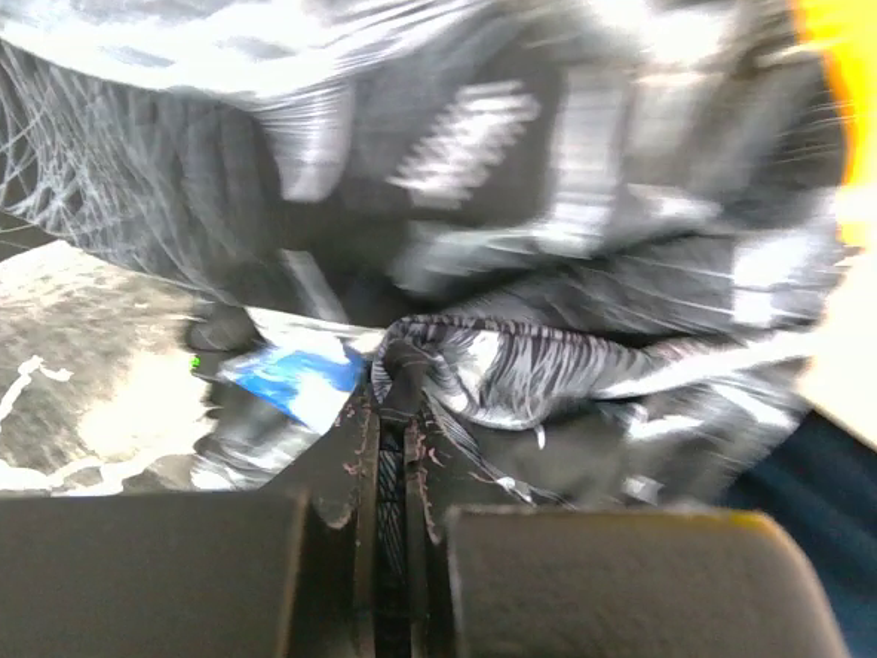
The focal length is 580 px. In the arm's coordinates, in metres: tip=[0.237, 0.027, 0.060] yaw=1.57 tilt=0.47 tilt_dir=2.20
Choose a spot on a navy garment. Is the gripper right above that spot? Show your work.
Navy garment: at (815, 483)
Where the gripper would land: (359, 337)
Offset right in the image ~ 0.256 m
Offset up in the image ~ -0.149 m
Image right, in the arm's axes = (cos(yaw), sin(yaw)) = (cos(1.57), sin(1.57)) = (0.001, 1.000)
Image up, in the arm's axes = (-sin(yaw), cos(yaw)) = (-1.000, 0.001)
Move = offset right * image right + offset up * image up = 0.256 * (0.001, 1.000) + (-0.149) * (-1.000, 0.001) = (0.149, 0.256) m
New position = tip + move = (0.237, 0.027) + (0.149, 0.256) = (0.386, 0.283) m
Distance to move = sqrt(0.149**2 + 0.256**2) = 0.296 m
Lined up (within 0.02 m)? 0.296 >= 0.02, so no
